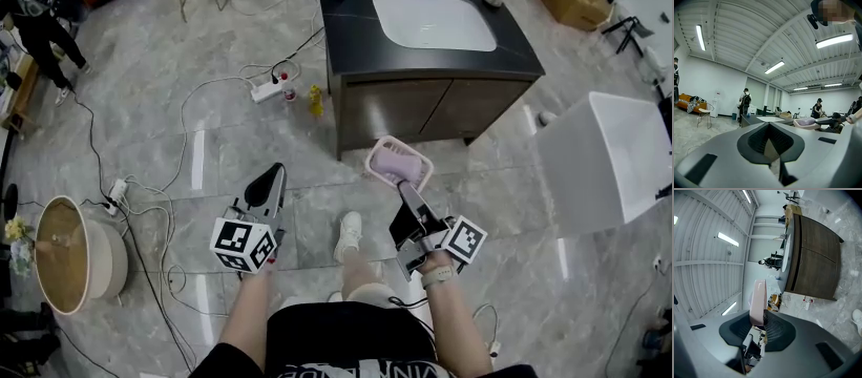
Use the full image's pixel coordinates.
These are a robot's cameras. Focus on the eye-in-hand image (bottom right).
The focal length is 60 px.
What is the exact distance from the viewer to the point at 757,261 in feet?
10.594

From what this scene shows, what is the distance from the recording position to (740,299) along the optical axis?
12.517 feet

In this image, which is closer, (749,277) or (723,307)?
(723,307)

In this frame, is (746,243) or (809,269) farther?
(746,243)

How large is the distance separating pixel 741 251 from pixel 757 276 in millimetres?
1875

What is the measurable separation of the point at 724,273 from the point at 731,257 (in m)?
0.863

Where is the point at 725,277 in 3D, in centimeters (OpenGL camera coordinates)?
(-196.6, 32.7, -213.5)

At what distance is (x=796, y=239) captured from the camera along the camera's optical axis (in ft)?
1.309

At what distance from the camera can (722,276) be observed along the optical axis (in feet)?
6.265

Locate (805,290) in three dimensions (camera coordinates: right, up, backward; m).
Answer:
(0.359, -0.061, -0.491)

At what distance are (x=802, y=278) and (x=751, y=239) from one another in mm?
3999

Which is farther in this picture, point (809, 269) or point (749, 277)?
point (749, 277)

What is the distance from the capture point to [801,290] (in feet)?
1.611

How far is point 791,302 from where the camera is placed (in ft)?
6.328

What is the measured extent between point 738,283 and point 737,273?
722 millimetres

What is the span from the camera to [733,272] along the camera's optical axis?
2.604m

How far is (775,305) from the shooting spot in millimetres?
3009

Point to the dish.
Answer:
[758,298]
